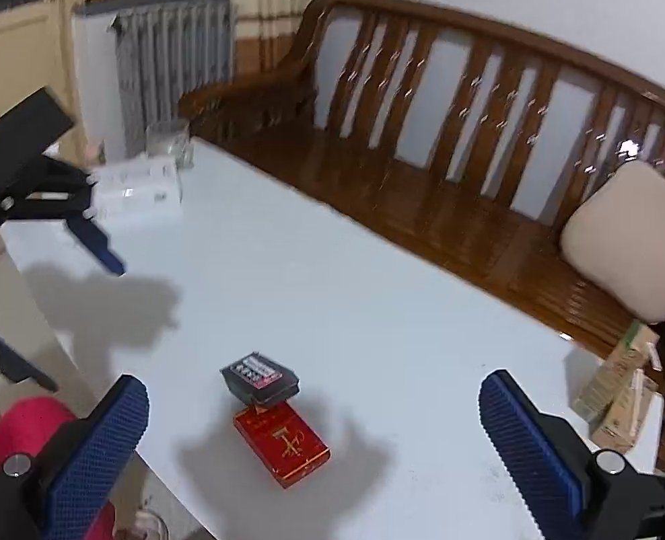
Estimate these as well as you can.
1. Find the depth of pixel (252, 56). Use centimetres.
139.8 centimetres
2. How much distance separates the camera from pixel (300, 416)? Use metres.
0.414 metres
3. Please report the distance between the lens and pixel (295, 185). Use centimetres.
127.0 centimetres
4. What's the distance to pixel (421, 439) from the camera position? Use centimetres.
40.4 centimetres
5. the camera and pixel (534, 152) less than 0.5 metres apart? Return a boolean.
False
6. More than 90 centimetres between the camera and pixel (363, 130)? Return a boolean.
True
